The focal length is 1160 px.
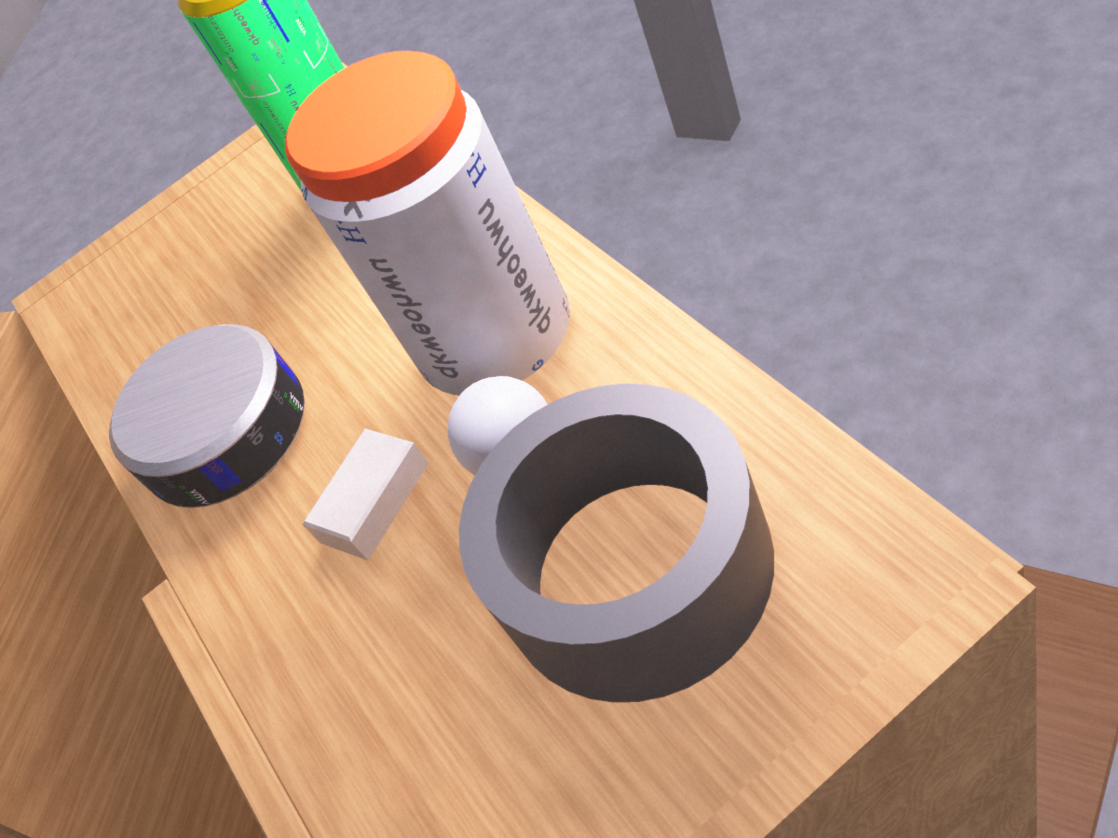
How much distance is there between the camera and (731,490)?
1.260 feet

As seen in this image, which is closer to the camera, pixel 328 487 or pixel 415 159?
pixel 415 159

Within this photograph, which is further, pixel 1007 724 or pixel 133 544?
pixel 133 544

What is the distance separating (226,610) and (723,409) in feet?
0.732

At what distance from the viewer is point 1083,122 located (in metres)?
2.549

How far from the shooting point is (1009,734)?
458 millimetres

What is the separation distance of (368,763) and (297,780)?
0.029 meters

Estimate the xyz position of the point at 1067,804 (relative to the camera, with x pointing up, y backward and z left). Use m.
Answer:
(-0.308, -0.923, -0.405)

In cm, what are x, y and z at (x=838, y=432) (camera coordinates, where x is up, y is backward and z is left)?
(-0.5, -44.1, -10.7)

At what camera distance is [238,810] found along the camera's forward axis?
2.745ft

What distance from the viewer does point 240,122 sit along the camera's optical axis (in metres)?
3.661

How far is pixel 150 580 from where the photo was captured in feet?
2.501

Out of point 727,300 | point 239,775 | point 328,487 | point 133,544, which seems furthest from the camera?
point 727,300

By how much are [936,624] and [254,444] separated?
29.2 cm

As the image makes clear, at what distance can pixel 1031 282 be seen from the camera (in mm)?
2344

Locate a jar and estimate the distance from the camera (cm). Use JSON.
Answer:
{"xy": [429, 219], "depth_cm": 42.5}

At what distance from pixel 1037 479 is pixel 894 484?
6.002ft

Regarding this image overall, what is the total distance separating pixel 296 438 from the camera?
53.3cm

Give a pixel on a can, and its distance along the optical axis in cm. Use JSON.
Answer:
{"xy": [207, 415], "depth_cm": 50.8}
